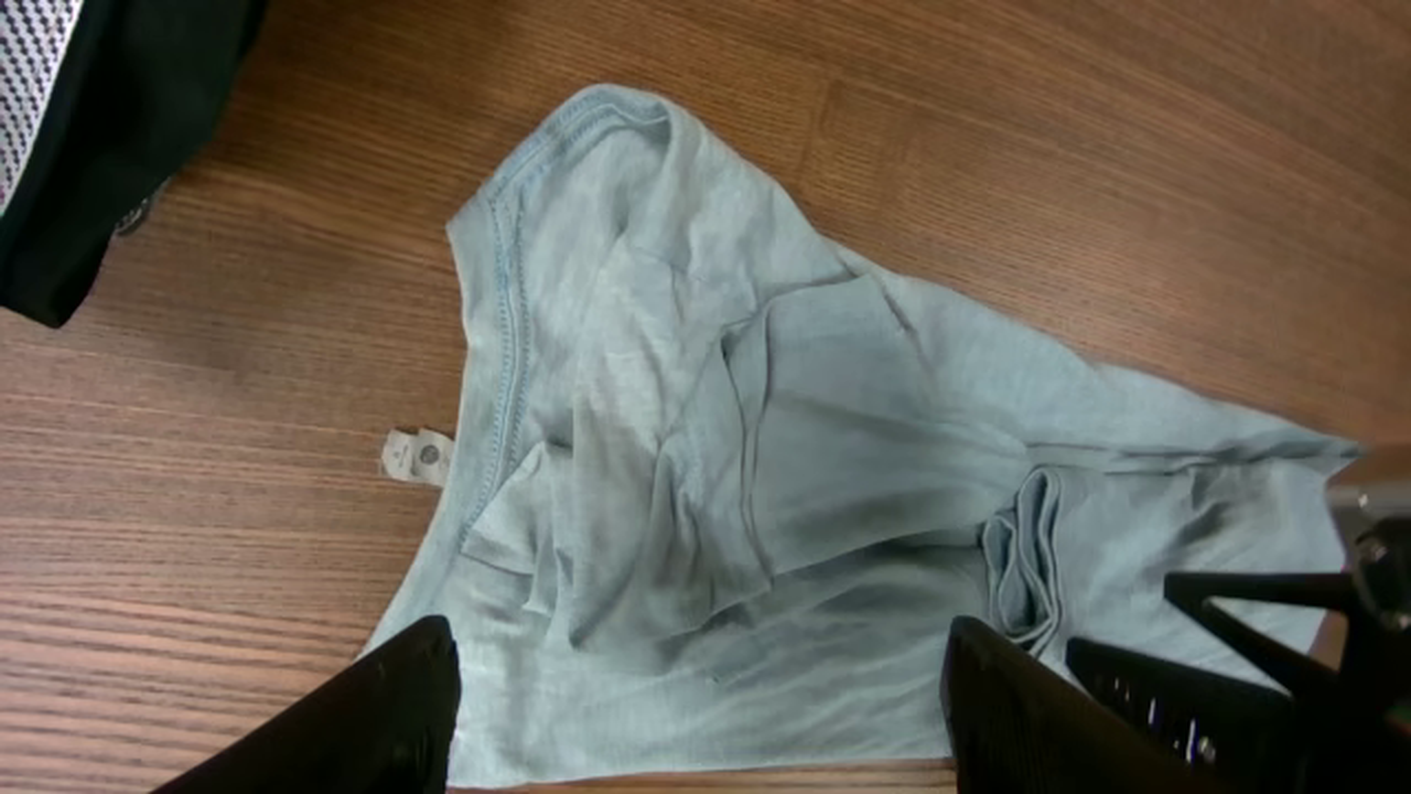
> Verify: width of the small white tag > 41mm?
No
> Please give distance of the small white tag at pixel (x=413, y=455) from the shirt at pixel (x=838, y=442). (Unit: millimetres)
157mm
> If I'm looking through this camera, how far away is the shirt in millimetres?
285mm
